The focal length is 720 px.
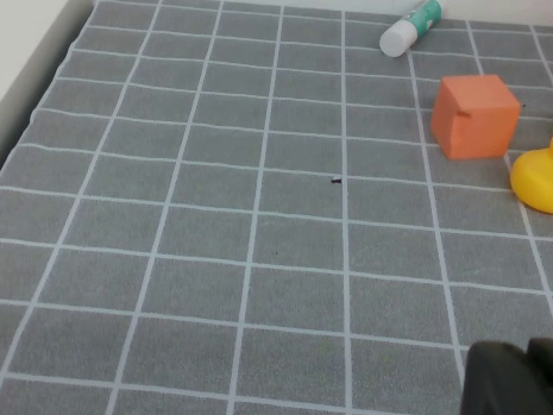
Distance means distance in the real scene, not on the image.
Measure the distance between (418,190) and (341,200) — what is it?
0.046m

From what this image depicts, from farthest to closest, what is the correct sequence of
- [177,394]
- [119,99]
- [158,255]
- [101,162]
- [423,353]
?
[119,99] → [101,162] → [158,255] → [423,353] → [177,394]

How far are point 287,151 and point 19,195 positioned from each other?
16.0 centimetres

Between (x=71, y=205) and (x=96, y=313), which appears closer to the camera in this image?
(x=96, y=313)

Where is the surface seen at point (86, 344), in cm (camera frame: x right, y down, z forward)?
(-8.7, 6.2, 32.3)

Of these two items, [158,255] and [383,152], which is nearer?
[158,255]

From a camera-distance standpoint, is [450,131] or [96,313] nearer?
[96,313]

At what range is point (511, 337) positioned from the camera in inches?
13.46

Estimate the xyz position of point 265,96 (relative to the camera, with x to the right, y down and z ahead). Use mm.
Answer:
(-7, -76, 492)

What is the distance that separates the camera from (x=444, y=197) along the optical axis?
1.370 ft

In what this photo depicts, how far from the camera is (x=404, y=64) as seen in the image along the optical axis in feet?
1.748

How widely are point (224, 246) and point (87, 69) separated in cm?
20.6

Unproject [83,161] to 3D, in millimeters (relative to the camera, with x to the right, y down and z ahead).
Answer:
(-116, -28, 427)

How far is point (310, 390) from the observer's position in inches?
12.27

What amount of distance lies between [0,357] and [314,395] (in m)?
0.140

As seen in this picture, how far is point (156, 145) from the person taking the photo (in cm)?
44.2

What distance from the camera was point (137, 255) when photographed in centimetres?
36.9

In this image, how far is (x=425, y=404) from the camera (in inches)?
12.21

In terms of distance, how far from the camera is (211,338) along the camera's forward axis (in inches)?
12.99

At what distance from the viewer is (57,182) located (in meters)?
0.410

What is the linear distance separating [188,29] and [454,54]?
204 mm

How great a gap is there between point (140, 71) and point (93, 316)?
228mm

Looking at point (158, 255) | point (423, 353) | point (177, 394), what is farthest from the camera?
point (158, 255)
